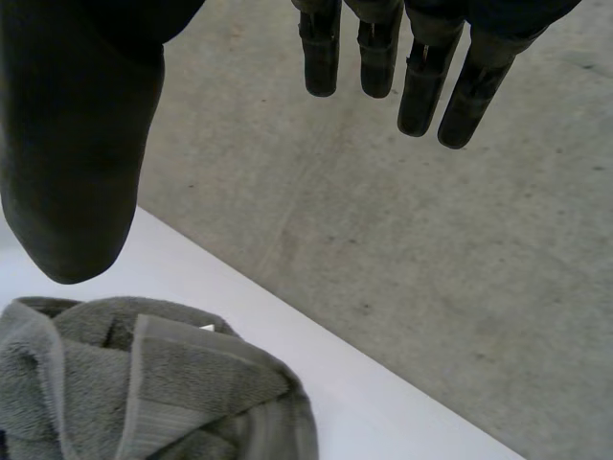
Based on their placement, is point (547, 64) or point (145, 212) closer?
point (547, 64)

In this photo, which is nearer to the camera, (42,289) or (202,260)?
(42,289)

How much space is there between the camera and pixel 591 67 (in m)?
0.54

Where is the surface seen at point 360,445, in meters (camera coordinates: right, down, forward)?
(0.075, 0.286, 0.491)

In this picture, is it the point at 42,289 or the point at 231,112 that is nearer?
the point at 42,289

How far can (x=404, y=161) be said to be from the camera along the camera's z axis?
632 millimetres

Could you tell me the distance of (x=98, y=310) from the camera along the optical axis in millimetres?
322

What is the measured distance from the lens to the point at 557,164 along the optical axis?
0.56 metres

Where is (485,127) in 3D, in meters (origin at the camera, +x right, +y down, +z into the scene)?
(0.284, -0.155, 0.586)

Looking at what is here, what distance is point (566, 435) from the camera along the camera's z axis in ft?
1.91

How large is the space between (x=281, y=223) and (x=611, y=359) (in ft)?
1.84

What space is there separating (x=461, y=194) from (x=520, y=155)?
102 mm

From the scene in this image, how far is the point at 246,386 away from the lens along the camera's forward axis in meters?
0.35

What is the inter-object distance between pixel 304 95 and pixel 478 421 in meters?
0.64

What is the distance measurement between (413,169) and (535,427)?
0.46 metres

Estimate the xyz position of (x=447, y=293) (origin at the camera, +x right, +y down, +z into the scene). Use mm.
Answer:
(240, 111, 626)

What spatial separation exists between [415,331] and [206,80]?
24.15 inches

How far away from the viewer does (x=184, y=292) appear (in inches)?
24.12

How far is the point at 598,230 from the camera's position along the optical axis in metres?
0.55

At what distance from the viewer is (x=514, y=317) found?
0.59m

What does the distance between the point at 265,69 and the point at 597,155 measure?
1.816ft
